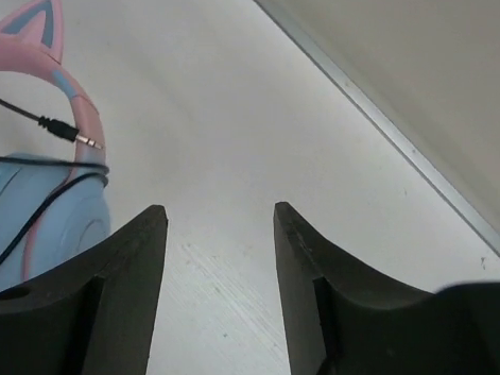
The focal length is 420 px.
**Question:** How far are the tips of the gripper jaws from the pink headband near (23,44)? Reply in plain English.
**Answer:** Around 17.5cm to the pink headband near (23,44).

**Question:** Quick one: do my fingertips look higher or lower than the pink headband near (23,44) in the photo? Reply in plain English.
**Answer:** In the photo, the fingertips appear lower than the pink headband near (23,44).

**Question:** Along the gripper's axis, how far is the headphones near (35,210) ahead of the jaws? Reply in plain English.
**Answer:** About 2.8cm.

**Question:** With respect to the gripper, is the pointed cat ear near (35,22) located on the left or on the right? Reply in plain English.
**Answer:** Looks like left.

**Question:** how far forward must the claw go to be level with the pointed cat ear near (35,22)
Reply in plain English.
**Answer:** The pointed cat ear near (35,22): 14.2cm.

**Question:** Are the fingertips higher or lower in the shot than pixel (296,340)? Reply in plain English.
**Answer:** The fingertips are higher in the shot.

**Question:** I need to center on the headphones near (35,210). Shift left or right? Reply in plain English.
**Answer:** That's left.

